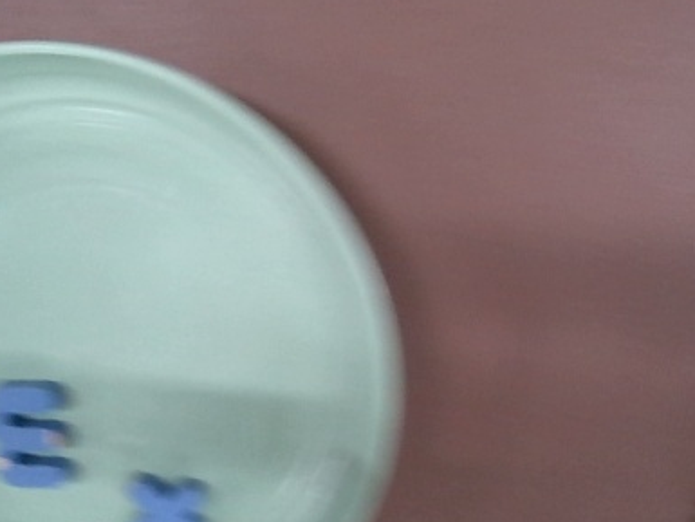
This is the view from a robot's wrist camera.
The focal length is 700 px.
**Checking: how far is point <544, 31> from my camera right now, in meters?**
~0.214 m

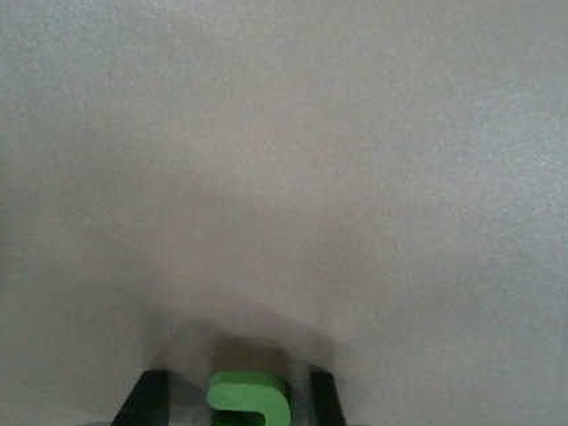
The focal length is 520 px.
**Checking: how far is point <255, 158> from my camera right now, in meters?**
~0.143 m

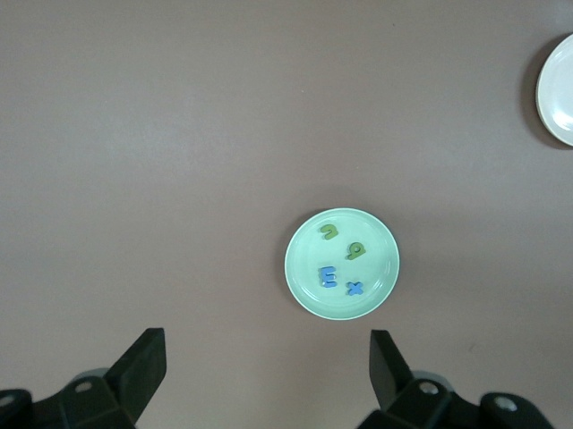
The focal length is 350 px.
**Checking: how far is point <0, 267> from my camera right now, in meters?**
~0.600 m

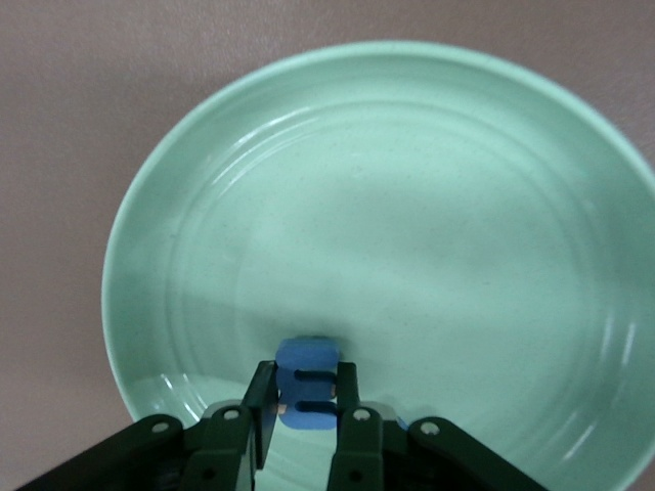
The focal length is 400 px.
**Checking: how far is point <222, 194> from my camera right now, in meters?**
~0.148 m

